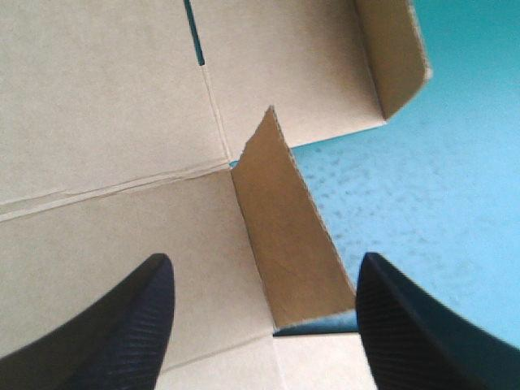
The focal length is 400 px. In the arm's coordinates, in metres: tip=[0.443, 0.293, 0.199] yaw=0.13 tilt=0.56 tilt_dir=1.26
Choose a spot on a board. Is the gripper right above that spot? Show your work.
Board: at (97, 97)
Going straight down, the gripper lands at: (210, 257)
Error right in the image ≈ -0.064 m
Error up in the image ≈ 0.087 m
Image right, in the arm's axes = (cos(yaw), sin(yaw)) = (cos(0.13), sin(0.13)) = (0.992, 0.130)
Image up, in the arm's axes = (-sin(yaw), cos(yaw)) = (-0.130, 0.992)
Move = error right × image right + error up × image up = -0.064 × (0.992, 0.130) + 0.087 × (-0.130, 0.992) = (-0.075, 0.078) m
New position = tip + move = (0.443, 0.293) + (-0.075, 0.078) = (0.368, 0.371) m
Distance to move = √((-0.075)² + 0.078²) = 0.108 m
Lined up (within 0.02 m)? 0.108 ≥ 0.02, so no
